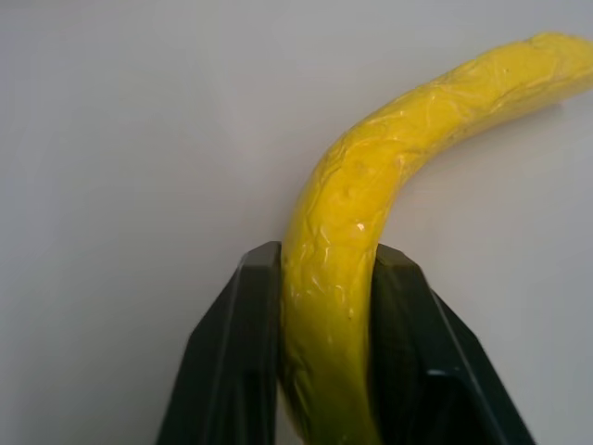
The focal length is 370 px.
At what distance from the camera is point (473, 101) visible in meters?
0.090

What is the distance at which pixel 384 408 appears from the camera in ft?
0.212

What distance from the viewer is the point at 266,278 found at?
6.8cm

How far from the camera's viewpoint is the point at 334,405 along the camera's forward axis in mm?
65

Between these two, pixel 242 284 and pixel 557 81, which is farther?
pixel 557 81

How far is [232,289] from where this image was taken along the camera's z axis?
0.216 feet

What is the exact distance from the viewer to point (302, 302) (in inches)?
2.72

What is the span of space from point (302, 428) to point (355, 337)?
0.019 m

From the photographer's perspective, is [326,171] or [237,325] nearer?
[237,325]

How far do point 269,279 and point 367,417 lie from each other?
3.0cm

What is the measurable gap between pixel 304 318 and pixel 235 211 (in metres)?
0.060

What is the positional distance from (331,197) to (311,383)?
0.036 m

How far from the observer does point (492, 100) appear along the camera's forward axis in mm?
92

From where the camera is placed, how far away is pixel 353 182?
0.077 metres

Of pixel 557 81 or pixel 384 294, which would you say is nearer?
pixel 384 294

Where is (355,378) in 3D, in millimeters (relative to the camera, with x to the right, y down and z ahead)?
(11, 28, 66)

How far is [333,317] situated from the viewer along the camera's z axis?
0.222 feet

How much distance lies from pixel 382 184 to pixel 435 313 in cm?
3.0

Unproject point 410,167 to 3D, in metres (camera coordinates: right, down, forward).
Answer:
(0.028, -0.013, 0.085)

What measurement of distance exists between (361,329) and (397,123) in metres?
0.047

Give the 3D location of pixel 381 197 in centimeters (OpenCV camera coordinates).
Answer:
(1.9, -0.5, 7.8)
